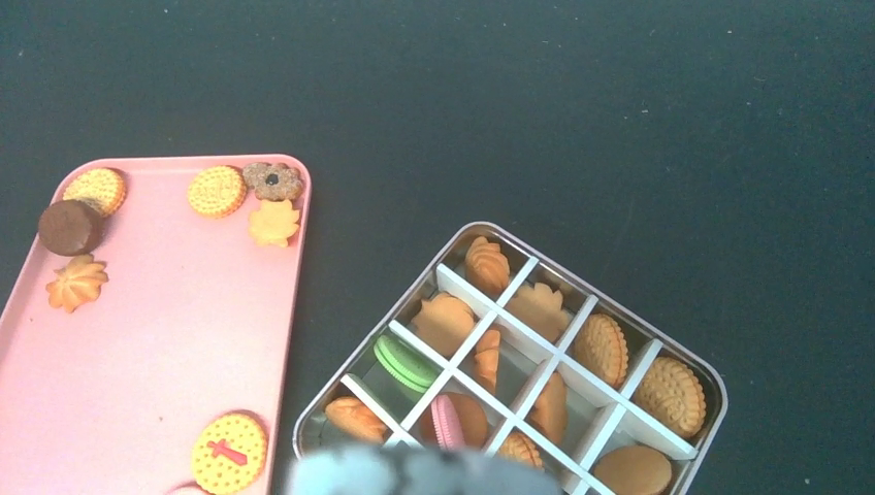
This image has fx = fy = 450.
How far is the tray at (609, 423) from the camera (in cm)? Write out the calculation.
Real size ≈ 20.2 cm
Opposite edges: (367, 336), (723, 385)
Size in the image = sqrt((723 - 367)^2 + (385 - 336)^2) = 359 px
Depth = focal length * real size / size in the image = 450 * 20.2 / 359 = 25.3 cm
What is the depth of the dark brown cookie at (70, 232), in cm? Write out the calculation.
Real size ≈ 4.4 cm
Opposite edges: (70, 200), (70, 256)
Size in the image = 256 - 200 = 56 px
Depth = focal length * real size / size in the image = 450 * 4.4 / 56 = 35.4 cm
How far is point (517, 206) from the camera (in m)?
0.358
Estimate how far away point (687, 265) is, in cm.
33.0
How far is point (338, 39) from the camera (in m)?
0.449
